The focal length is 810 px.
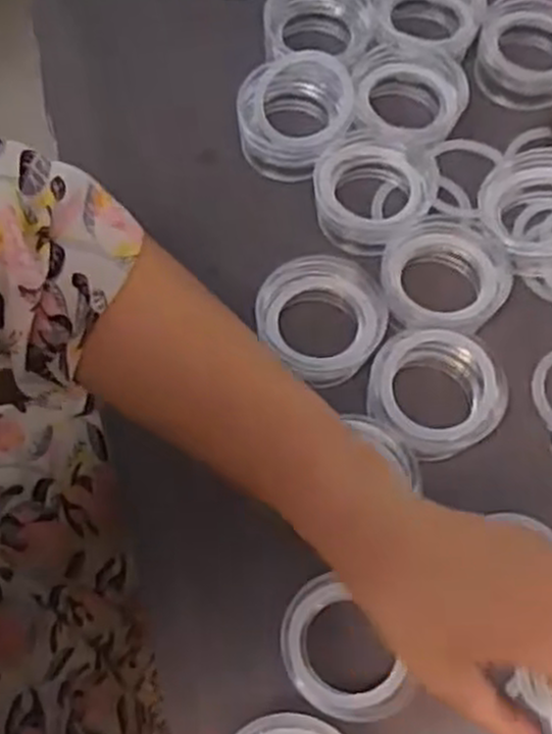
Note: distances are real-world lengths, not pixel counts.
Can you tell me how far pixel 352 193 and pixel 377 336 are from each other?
117mm

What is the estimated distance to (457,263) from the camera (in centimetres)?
50.9

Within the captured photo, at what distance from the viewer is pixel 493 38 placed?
56.3cm

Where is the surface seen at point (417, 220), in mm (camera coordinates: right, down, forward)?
(77, -80, 478)

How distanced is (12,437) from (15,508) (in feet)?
0.178

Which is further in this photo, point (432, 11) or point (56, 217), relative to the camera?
point (432, 11)

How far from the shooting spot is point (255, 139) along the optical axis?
0.514 meters

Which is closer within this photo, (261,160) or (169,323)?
(169,323)

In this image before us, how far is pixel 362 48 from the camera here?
538 mm

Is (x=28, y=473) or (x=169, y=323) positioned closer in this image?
(x=169, y=323)

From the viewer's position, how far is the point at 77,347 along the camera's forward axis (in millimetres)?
336

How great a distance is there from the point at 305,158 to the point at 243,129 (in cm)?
4.2

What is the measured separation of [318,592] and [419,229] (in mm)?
214

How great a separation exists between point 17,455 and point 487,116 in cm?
38.6

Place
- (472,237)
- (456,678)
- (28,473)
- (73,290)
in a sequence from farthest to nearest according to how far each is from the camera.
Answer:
1. (28,473)
2. (472,237)
3. (73,290)
4. (456,678)

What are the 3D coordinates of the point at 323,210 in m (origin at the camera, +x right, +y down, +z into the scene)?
(0.026, -0.090, 0.499)

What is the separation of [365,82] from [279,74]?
0.182 feet

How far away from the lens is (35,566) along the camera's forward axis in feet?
1.726

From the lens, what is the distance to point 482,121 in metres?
0.577

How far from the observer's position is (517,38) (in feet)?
1.904

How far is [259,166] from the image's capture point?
0.523 m

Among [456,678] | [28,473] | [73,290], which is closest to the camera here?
[456,678]

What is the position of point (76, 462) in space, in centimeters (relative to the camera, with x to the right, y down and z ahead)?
(-14.1, 6.7, 55.9)
